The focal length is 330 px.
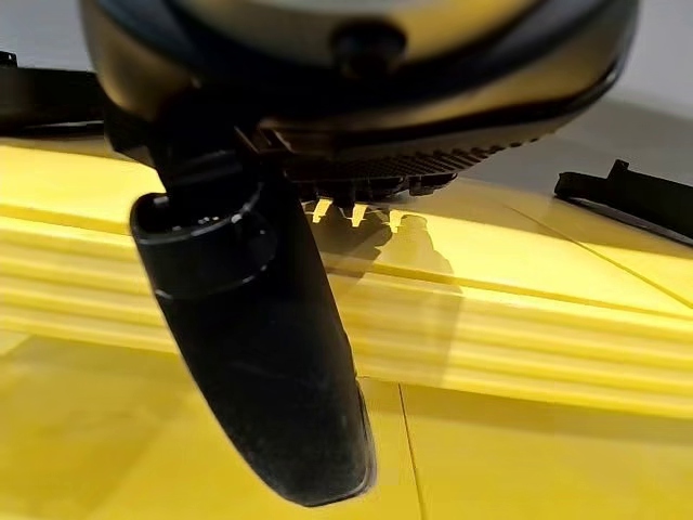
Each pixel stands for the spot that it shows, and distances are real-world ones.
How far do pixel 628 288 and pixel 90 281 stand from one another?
21.7cm

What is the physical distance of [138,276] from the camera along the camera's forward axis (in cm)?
11.9

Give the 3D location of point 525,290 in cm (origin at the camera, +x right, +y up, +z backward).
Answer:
(6.7, -0.8, -12.1)

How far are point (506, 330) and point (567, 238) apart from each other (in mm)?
114

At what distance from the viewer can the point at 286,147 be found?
0.191 feet

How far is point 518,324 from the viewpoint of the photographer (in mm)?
124

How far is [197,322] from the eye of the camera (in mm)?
63

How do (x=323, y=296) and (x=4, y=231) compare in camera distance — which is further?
(x=4, y=231)

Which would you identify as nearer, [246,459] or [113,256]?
[246,459]

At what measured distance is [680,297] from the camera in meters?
0.143

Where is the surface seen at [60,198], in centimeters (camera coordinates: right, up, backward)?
(-11.0, 2.8, -12.5)

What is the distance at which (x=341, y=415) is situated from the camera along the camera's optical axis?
0.078m

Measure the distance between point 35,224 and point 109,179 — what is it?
54 millimetres

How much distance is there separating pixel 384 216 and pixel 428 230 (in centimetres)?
2.5

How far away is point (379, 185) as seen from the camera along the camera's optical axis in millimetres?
91

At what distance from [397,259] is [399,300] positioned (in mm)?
16

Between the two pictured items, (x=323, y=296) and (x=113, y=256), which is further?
(x=113, y=256)

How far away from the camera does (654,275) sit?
0.522ft

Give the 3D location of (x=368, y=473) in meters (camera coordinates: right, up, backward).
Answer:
(0.007, -0.058, -0.092)

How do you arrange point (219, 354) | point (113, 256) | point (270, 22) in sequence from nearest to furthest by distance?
point (270, 22)
point (219, 354)
point (113, 256)

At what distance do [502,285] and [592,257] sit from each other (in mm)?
90

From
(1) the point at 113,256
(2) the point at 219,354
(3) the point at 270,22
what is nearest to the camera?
(3) the point at 270,22

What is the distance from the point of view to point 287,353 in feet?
0.222
